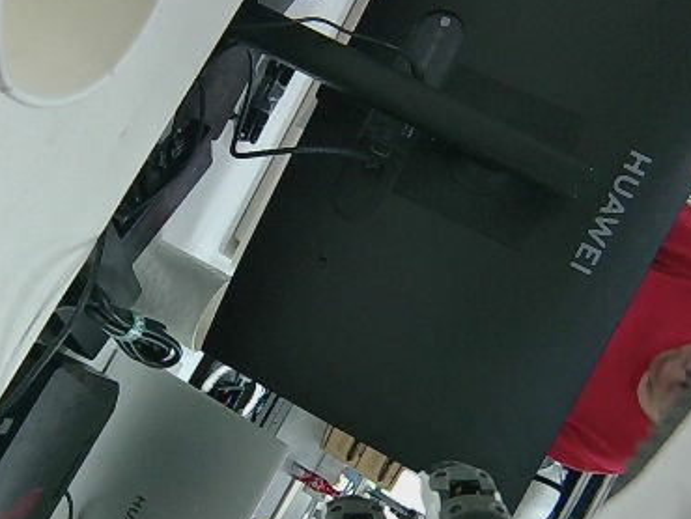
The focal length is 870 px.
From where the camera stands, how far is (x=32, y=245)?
0.483 meters

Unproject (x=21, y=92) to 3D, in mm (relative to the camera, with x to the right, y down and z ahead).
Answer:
(-80, -41, 213)

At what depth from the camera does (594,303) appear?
717 mm

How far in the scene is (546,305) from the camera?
2.371 ft

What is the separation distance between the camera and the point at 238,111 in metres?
0.873

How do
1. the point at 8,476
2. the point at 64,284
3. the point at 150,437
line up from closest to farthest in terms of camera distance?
the point at 64,284
the point at 8,476
the point at 150,437

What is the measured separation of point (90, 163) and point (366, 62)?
0.263 meters

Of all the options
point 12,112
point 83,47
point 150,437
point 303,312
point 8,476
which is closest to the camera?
point 83,47

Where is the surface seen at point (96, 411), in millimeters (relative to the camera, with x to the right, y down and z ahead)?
(-225, 137, 763)

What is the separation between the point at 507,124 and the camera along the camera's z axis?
67.6cm

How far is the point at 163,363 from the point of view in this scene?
740 millimetres

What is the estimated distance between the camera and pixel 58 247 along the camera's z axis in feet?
1.686

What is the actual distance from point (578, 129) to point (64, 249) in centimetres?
43.0

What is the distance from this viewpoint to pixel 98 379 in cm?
74.4

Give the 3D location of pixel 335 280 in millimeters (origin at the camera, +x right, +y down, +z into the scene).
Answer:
(-9, 19, 762)

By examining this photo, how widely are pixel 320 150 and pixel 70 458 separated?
0.353 metres

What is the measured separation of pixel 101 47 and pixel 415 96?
448mm

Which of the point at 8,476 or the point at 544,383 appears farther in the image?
the point at 544,383

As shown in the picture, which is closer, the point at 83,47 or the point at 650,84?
the point at 83,47

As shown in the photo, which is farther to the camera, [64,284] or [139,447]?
[139,447]

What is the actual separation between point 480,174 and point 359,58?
144 mm

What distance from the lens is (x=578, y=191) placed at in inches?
26.13

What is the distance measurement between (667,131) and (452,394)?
271mm
